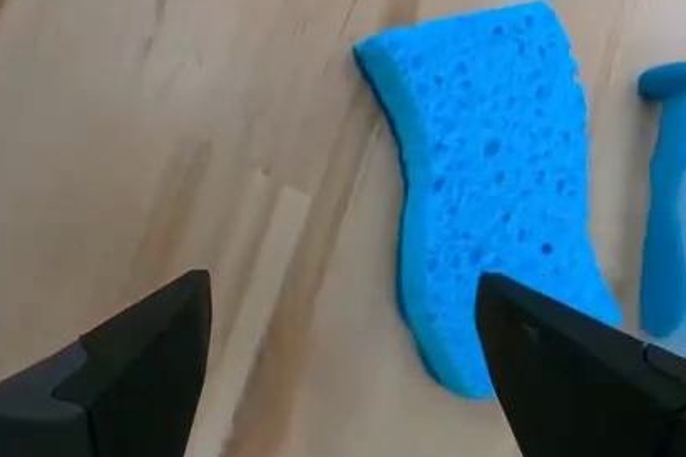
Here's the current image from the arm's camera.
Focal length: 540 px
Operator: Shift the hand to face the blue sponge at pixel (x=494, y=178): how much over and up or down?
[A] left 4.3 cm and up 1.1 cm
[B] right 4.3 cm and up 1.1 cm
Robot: B
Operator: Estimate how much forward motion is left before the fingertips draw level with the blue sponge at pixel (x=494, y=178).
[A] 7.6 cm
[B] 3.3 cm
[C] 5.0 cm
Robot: C
